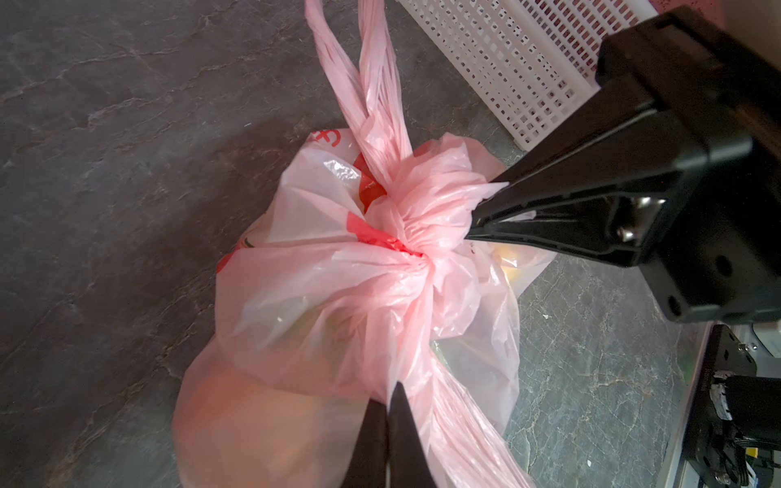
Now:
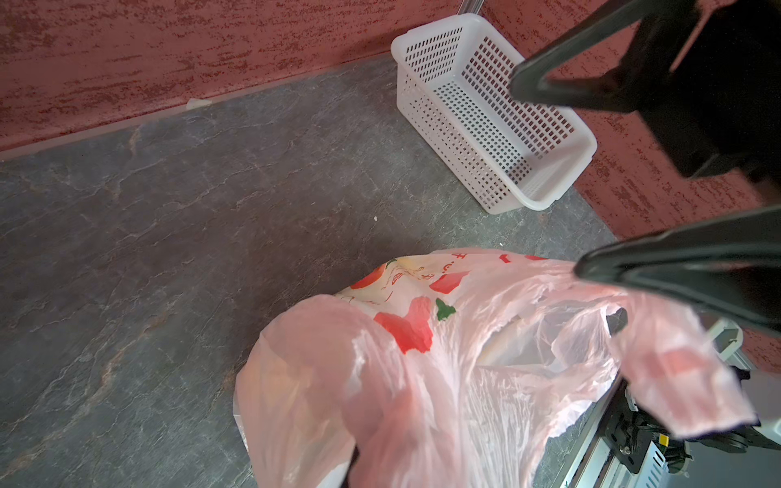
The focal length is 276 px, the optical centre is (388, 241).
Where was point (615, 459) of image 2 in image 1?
[706, 486]
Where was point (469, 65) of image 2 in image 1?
out of view
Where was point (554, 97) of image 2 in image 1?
moved
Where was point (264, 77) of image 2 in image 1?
out of view
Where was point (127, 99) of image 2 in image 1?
out of view
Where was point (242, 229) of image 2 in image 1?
[100, 167]
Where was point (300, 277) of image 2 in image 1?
[224, 254]
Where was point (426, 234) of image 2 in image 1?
hidden
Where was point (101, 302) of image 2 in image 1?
out of view
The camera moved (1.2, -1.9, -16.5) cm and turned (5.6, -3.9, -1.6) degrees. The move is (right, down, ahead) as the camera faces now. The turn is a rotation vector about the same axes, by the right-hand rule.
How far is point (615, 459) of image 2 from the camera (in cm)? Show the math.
Match in image 1: (706, 486)
Lens distortion: small, but non-square pixels can throw off triangulation
Estimated depth ≈ 41.0 cm
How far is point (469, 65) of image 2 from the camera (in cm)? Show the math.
Match in image 1: out of view, so can't triangulate
Estimated depth ≈ 59.1 cm
